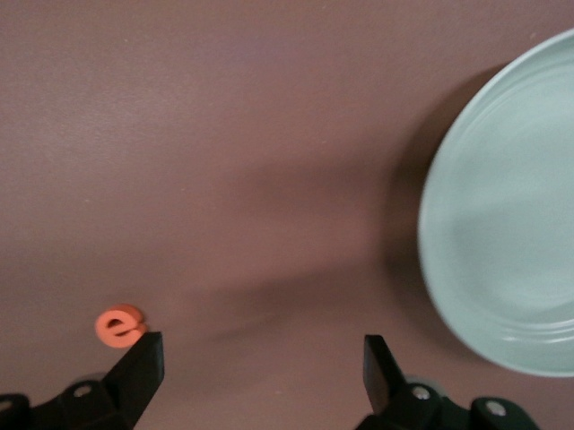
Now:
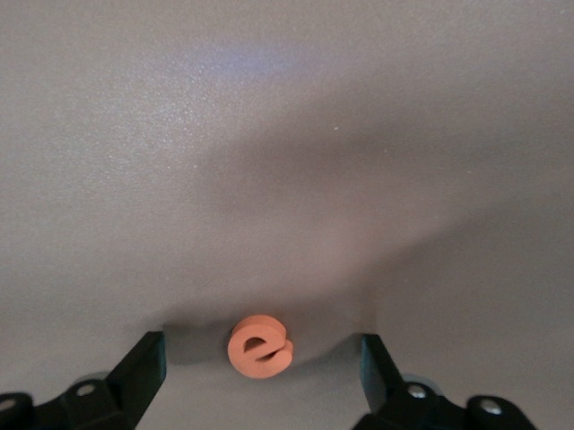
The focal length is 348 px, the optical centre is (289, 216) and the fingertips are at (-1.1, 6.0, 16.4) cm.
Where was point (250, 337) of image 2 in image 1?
[111, 318]
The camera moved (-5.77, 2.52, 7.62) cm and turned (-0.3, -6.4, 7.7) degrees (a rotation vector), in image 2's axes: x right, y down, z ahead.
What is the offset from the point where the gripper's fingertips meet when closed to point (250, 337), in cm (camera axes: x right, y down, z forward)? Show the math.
Match in image 1: (111, 318)
Lens distortion: small
Corrected for the turn = (111, 318) rotated by (0.3, 6.4, -7.7) degrees = (172, 331)
Shift in x = 172 − 250 = -78 px
Pixels from centre = 172 − 289 = -117 px
Depth = (focal length × move right − pixels from centre × move ahead) / shift = (348 × (-5.77) − (-117) × 7.62) / (-78) = (-2007.96 − (-891.54)) / (-78) = -1116.42 / (-78) = 14.3 cm
Right of the camera = (x − centre x) × depth / focal length = (250 − 289) × 14.3 / 348 = -1.6 cm
Down from the camera = (y − centre y) × depth / focal length = (337 − 216) × 14.3 / 348 = 5.0 cm
From the fingertips = (right, down, depth) − fingertips = (-1.6, 5.0, 14.3) − (-1.1, 6.0, 16.4) = (-0.5, -1.0, -2.1) cm
Between the fingers? maybe
